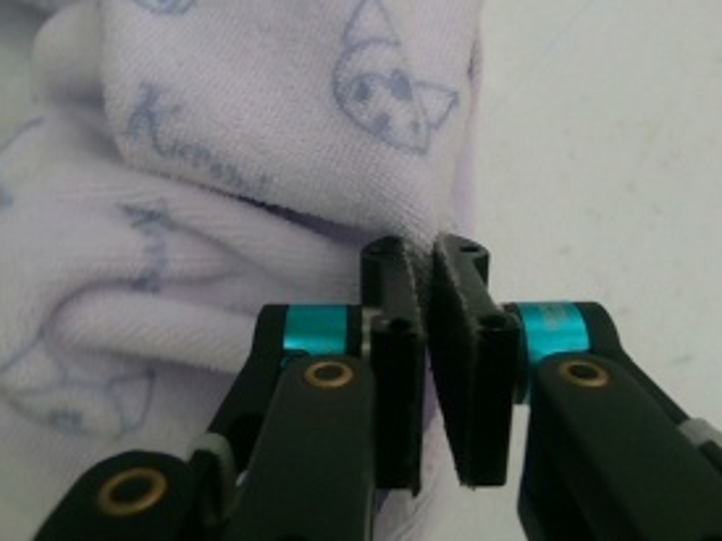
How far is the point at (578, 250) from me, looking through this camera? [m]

0.192 metres.

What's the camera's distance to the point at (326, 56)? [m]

0.112 metres.

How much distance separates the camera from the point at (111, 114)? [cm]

11.1 centimetres.

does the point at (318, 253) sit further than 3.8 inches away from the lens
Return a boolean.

True

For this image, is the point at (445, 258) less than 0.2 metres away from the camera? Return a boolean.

True

